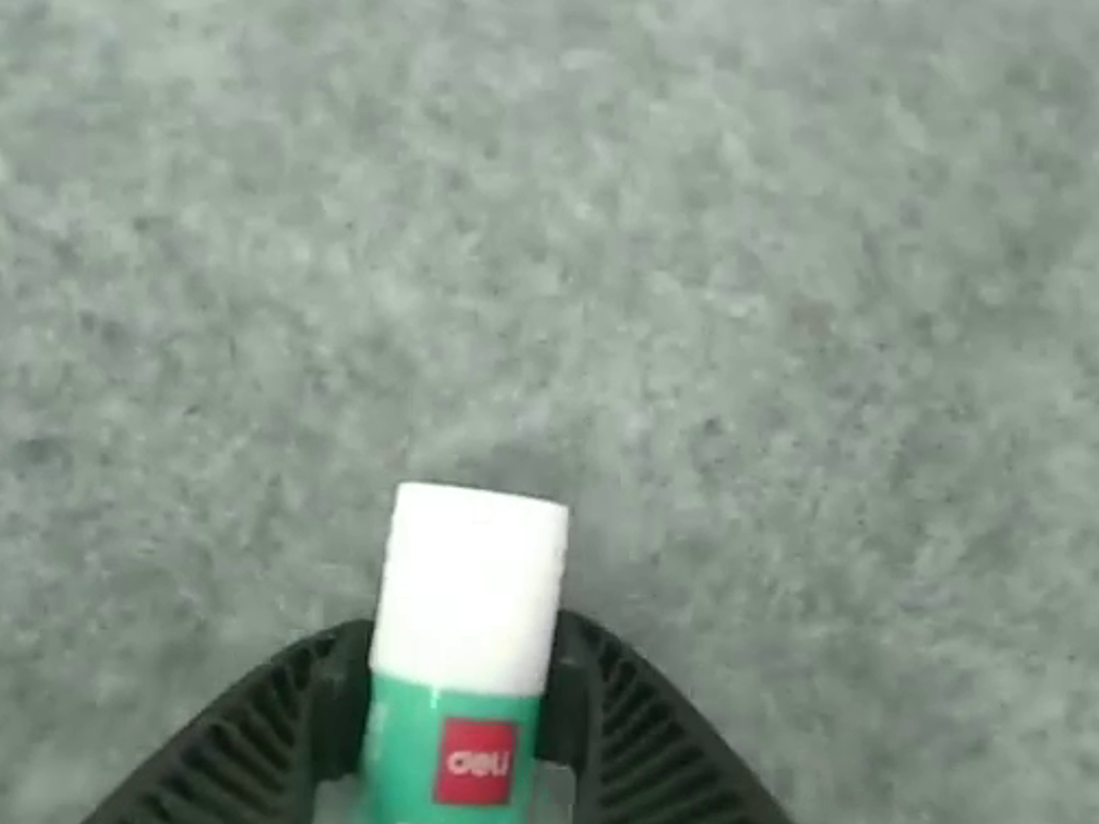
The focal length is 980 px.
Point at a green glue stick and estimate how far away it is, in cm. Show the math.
Location: (473, 567)
Opposite edges: (365, 746), (532, 771)
Apparent size = √((532 − 365)² + (771 − 746)²) = 169 px
Physical size ≈ 1.8 cm
Distance from the camera = focal length × physical size / apparent size = 980 × 1.8 / 169 = 10.4 cm
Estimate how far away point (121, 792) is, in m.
0.09
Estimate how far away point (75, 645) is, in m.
0.12
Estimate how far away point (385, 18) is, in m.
0.12
